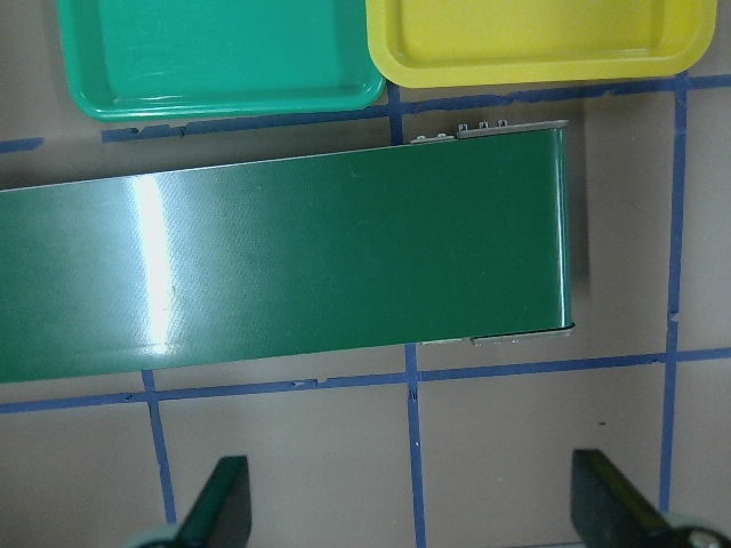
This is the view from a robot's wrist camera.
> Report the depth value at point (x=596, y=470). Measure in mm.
Roughly 131 millimetres.
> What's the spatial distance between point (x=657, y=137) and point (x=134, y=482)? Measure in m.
Close to 0.572 metres.
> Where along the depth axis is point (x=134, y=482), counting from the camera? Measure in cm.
Estimated at 51.7 centimetres.
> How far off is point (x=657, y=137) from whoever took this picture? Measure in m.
About 0.442 metres.
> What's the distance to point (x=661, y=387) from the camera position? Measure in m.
It's 0.491 metres away.
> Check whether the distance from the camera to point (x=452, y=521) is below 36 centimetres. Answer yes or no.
no
